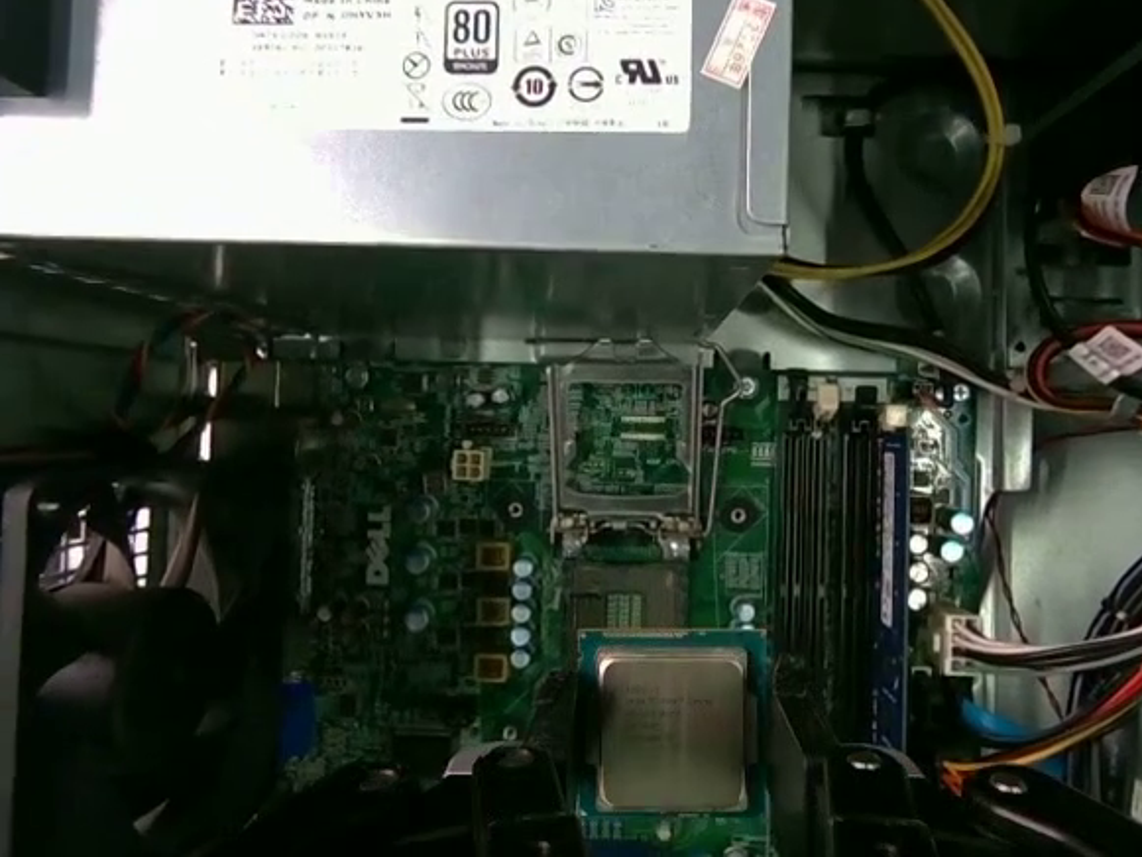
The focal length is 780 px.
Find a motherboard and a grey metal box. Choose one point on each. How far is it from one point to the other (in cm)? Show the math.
Motherboard: at (657, 527), depth ≈ 25.6 cm
Grey metal box: at (547, 236), depth ≈ 12.4 cm
Offset in the image plane ≈ 7.2 cm
Depth offset = 25.6 - 12.4 = 13.2 cm
Total distance = sqrt(offset in the image plane^2 + depth offset^2) = sqrt(7.2^2 + 13.2^2) = 15.0 cm
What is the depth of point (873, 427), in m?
0.252
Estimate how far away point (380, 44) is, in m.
0.125
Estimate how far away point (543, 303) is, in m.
0.184
